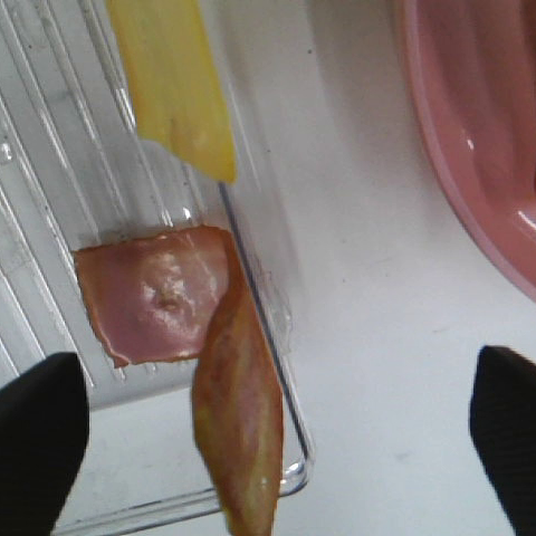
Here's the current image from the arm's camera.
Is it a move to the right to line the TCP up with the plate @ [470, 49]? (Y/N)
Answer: Y
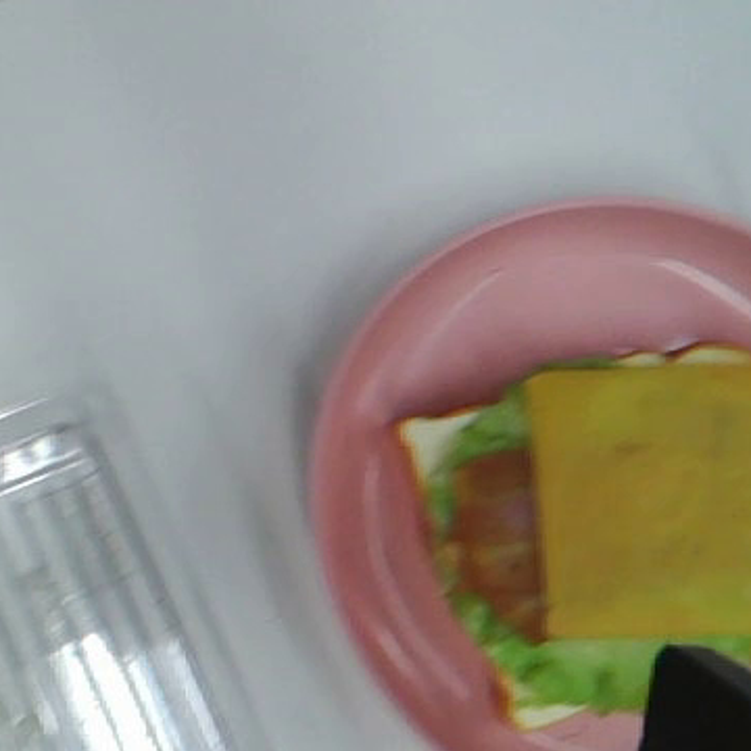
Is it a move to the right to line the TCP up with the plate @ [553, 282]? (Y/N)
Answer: Y
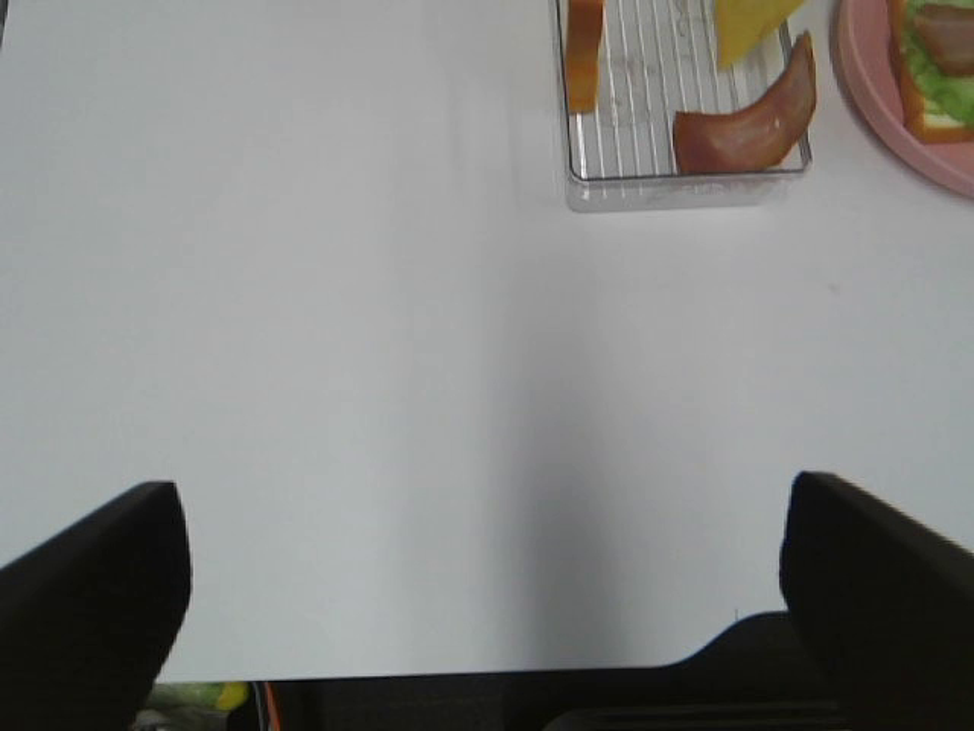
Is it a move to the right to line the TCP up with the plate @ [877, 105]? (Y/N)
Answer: Y
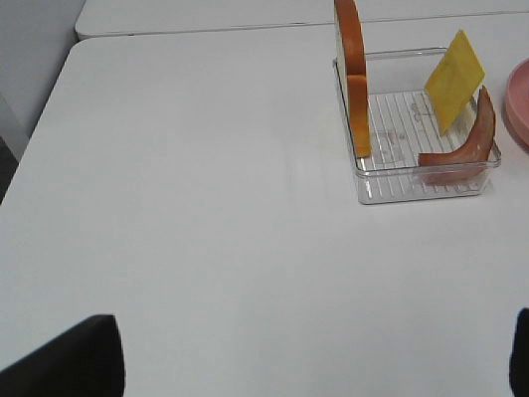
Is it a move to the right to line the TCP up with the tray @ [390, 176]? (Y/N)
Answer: Y
